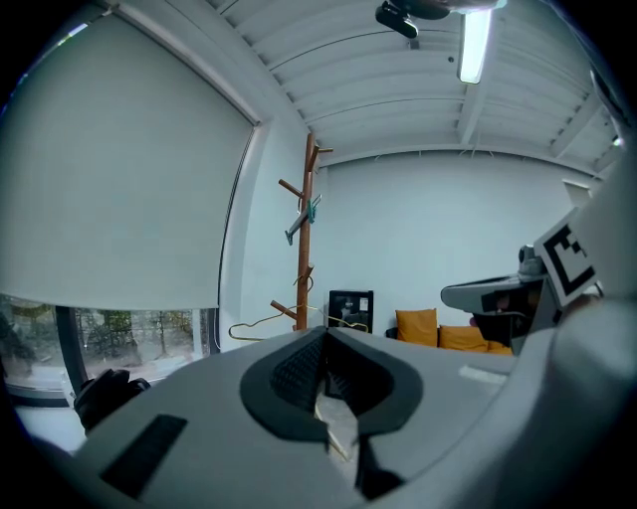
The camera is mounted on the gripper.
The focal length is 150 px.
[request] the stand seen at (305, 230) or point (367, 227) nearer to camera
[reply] The stand seen at (305, 230).
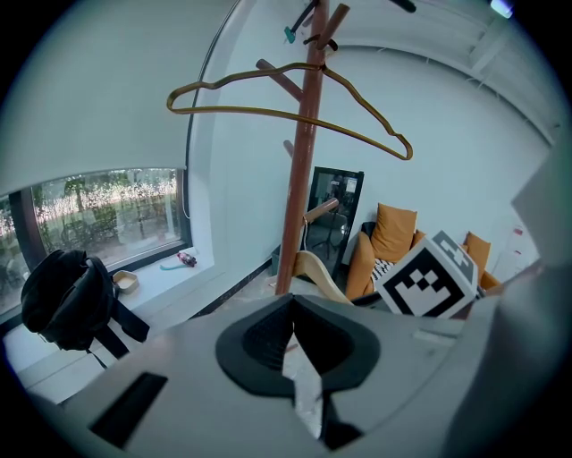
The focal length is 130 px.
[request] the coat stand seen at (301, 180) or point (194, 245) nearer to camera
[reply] The coat stand seen at (301, 180).
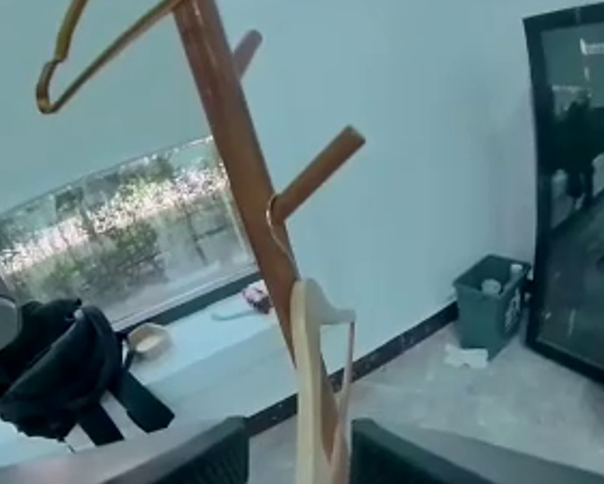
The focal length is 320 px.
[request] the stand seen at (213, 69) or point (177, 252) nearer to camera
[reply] The stand seen at (213, 69).
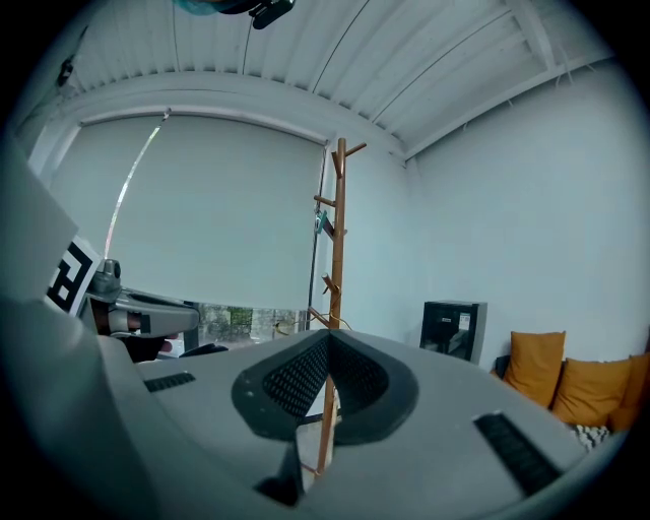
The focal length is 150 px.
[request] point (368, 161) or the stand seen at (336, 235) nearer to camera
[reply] The stand seen at (336, 235).
